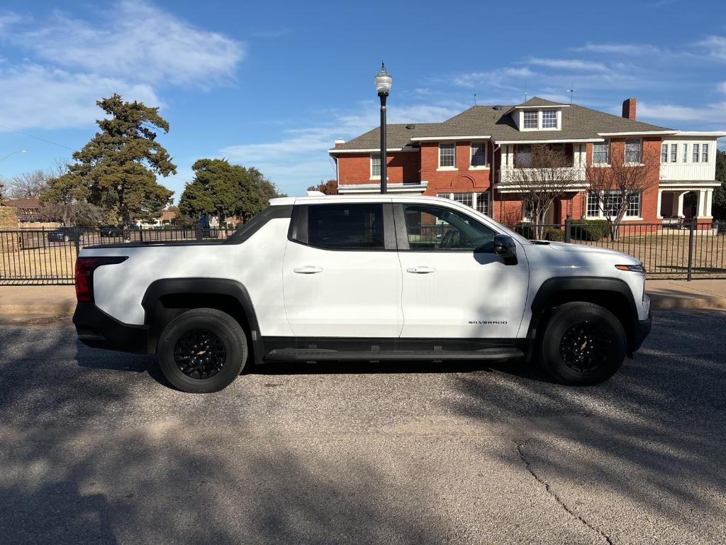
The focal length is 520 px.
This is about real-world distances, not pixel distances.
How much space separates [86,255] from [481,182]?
100ft

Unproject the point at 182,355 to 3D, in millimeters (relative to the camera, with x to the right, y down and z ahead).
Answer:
(-1711, 783, 4918)

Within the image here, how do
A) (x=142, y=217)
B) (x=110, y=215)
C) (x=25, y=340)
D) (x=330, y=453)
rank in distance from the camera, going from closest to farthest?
1. (x=330, y=453)
2. (x=25, y=340)
3. (x=110, y=215)
4. (x=142, y=217)

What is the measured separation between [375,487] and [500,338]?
217cm

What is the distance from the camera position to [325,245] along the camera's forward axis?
4.88 m

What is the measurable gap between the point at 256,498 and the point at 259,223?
258cm

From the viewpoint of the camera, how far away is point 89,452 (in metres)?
3.76

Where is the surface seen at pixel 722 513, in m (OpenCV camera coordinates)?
(2.01, 1.34, 2.90)

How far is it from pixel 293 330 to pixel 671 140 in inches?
1508

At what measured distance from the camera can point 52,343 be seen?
7199mm

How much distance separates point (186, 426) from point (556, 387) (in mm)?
3456

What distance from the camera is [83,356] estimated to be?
21.0 ft

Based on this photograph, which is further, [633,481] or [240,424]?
[240,424]

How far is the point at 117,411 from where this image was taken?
4.60m

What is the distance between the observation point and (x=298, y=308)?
4.79 m

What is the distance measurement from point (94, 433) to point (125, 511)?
1.36 metres

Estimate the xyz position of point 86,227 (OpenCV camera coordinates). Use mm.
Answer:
(-29641, -4832, 55656)

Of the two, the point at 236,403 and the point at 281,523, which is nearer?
the point at 281,523

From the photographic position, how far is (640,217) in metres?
32.9

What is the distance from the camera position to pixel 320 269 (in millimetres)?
4766

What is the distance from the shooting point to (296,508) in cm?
300

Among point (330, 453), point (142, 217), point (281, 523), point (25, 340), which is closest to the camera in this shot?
point (281, 523)

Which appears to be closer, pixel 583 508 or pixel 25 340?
pixel 583 508
